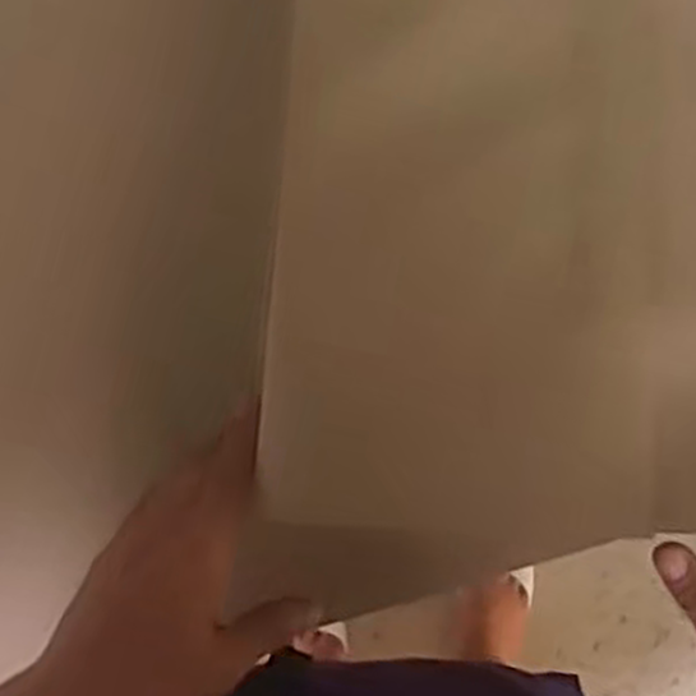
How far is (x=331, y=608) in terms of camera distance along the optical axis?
1.656 feet

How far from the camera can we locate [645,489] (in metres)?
0.46

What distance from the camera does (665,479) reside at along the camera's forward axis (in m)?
0.46

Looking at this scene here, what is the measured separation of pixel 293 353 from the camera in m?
0.48

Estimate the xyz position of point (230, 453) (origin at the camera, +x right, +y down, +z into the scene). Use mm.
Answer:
(-55, 49, 487)

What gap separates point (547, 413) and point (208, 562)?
0.17 meters

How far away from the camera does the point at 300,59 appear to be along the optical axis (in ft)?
1.63

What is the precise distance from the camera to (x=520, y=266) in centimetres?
47.3

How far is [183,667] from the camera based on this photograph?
0.44 metres

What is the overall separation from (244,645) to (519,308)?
20.1cm

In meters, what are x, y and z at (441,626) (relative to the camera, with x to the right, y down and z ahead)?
(0.139, 0.392, 1.448)

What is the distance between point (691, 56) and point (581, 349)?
16.5 centimetres

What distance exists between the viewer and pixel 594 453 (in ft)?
1.54

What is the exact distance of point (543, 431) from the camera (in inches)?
18.78

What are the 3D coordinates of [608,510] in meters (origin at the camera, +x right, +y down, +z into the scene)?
(0.125, 0.075, 0.468)

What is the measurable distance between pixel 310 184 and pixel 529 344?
0.13 meters

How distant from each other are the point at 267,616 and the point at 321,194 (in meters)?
0.20

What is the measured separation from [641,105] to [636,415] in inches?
6.16
